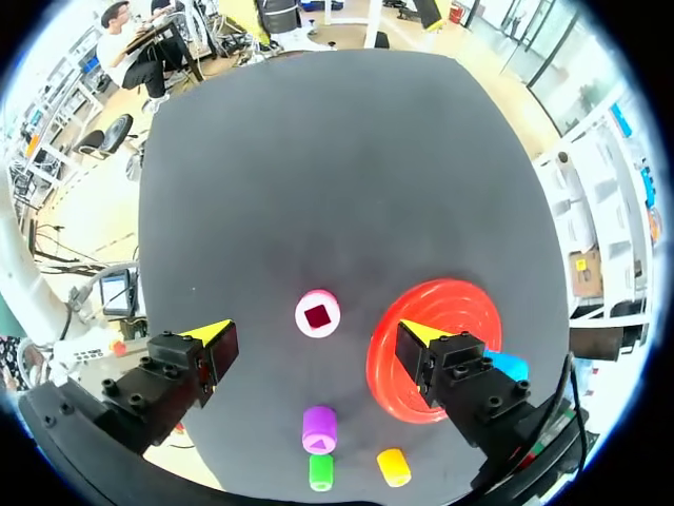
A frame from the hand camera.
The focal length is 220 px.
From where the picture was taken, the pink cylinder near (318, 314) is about 6.5 inches away.
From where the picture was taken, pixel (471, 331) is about 7.2 inches away.
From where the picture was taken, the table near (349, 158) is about 9.7 inches away.
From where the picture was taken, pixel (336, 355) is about 8.1 inches away.
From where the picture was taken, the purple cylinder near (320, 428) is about 6.1 inches away.
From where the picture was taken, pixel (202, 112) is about 10.6 inches away.
